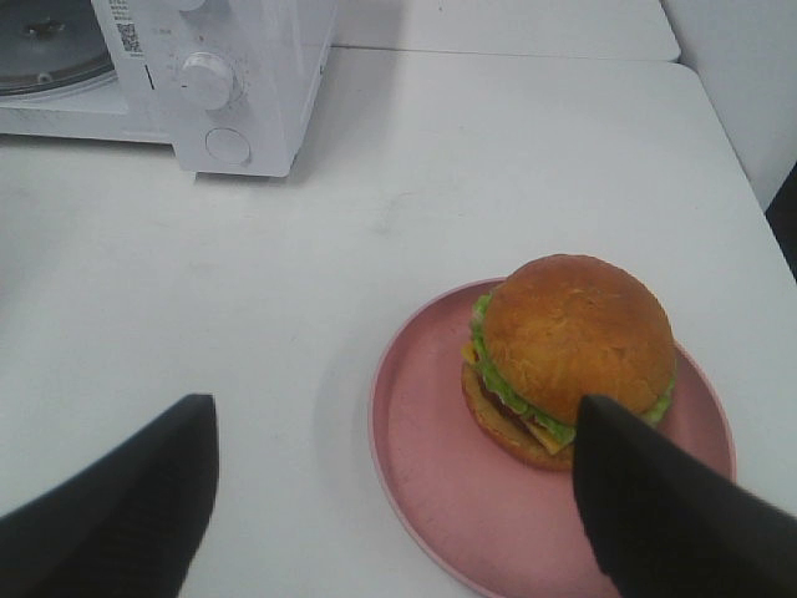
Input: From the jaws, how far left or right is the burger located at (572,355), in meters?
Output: right 0.083
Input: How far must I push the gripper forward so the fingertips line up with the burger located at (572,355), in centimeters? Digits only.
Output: 15.2
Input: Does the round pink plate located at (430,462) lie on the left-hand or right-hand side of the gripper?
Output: right
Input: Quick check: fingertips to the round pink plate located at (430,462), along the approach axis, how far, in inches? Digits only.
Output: 7.8
